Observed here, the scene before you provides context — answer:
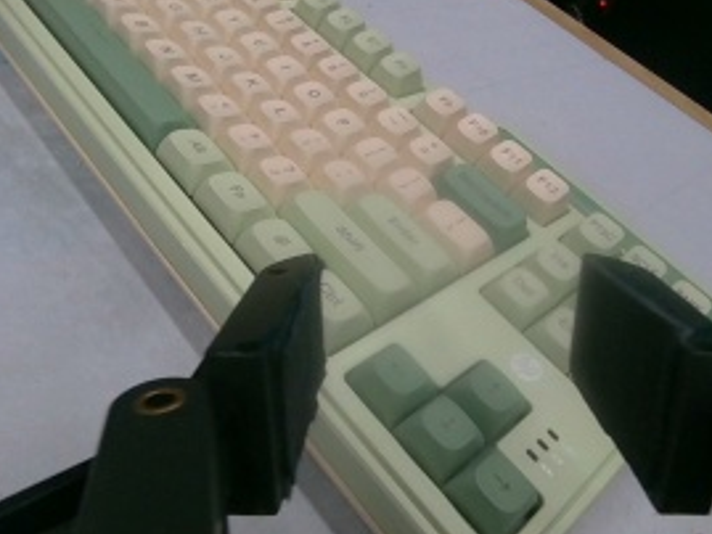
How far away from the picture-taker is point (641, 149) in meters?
0.344

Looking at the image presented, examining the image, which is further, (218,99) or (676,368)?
(218,99)

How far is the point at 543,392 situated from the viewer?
0.535 ft

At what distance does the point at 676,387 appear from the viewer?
0.070 m

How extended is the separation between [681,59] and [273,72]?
5.699 feet

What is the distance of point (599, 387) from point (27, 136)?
0.212 metres

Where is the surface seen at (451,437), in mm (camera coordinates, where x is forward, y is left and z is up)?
(140, -24, -42)

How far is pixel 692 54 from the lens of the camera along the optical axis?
1548 millimetres

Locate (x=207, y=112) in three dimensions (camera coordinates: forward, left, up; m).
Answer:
(0.204, 0.050, 0.053)

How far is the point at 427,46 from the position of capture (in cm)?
36.1

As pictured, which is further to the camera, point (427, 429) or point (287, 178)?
point (287, 178)

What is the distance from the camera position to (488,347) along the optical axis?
6.68 inches

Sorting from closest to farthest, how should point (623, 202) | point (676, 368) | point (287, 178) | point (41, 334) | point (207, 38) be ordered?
1. point (676, 368)
2. point (41, 334)
3. point (287, 178)
4. point (207, 38)
5. point (623, 202)

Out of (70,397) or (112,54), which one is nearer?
(70,397)

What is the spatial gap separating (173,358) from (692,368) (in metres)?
0.139

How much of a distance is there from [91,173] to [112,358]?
0.259 ft

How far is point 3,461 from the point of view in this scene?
14.0 cm

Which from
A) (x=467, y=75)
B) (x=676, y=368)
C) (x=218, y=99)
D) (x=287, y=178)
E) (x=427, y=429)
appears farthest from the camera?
(x=467, y=75)

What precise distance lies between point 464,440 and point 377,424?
0.022m

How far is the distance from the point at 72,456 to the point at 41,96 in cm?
14.4

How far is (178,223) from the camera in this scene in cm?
18.0

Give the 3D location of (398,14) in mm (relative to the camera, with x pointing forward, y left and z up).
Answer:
(383, -29, 167)

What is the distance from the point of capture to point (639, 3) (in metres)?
1.687
